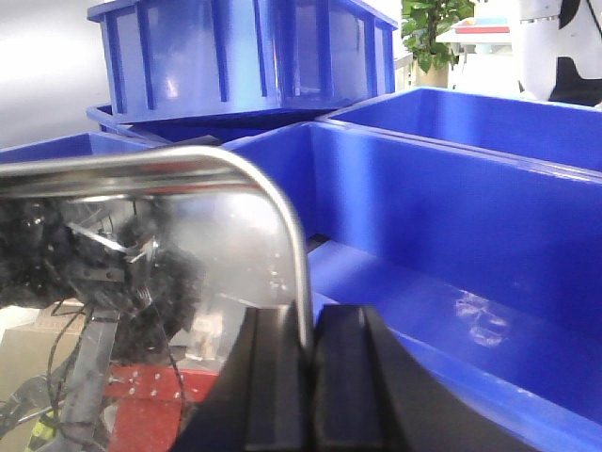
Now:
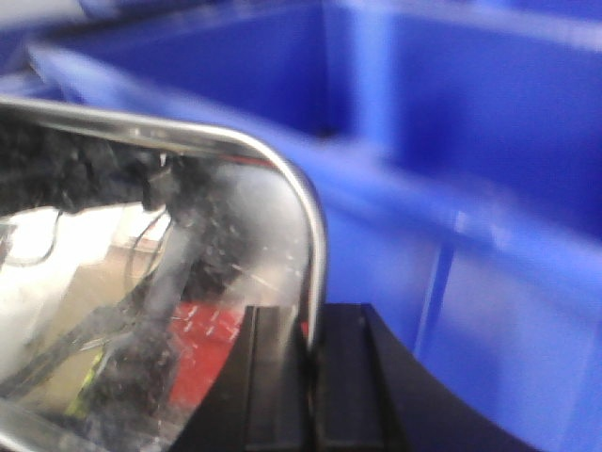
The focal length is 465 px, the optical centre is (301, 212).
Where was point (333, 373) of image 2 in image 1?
on the gripper
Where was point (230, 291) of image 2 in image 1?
hidden
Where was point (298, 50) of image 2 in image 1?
[291, 171]
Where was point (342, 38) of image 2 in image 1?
[328, 159]
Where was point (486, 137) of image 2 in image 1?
[458, 242]
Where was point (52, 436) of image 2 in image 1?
out of view
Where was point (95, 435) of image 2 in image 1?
out of view
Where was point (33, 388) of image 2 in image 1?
out of view
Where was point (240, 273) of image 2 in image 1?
hidden
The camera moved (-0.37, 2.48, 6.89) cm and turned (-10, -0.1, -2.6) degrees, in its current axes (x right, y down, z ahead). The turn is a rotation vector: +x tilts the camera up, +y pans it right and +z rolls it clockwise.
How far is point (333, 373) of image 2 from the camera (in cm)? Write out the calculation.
Same point in image 1: it moves with the camera, so can't triangulate
Depth ≈ 8.6 cm
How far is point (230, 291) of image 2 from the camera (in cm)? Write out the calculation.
Same point in image 1: hidden, so can't triangulate
Depth ≈ 14.5 cm
